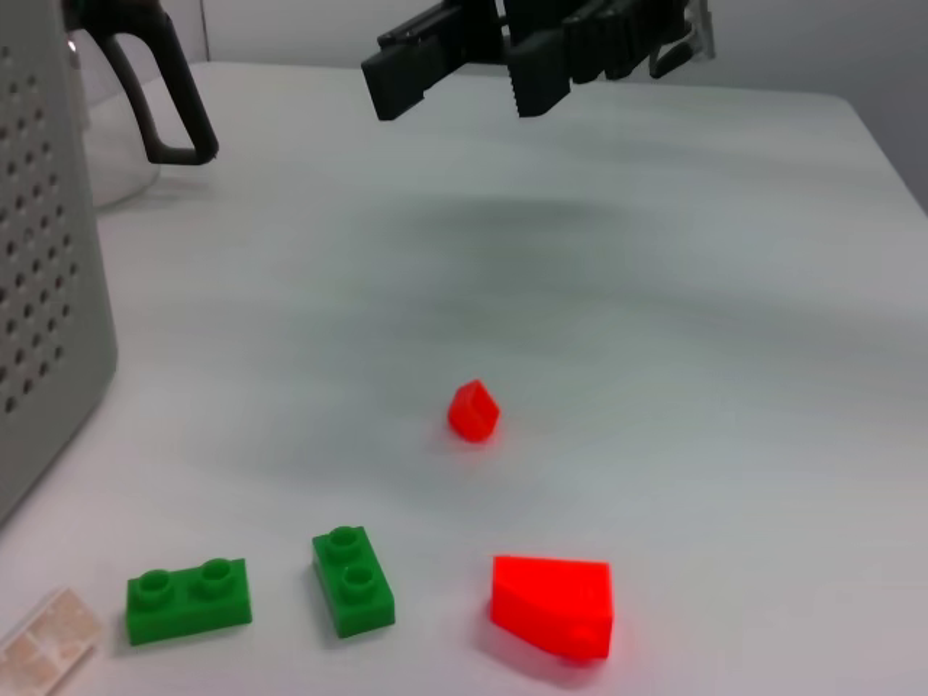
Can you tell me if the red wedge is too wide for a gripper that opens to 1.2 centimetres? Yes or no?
Yes
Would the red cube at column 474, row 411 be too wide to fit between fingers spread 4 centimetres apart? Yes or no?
No
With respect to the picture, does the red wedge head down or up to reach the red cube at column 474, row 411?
up
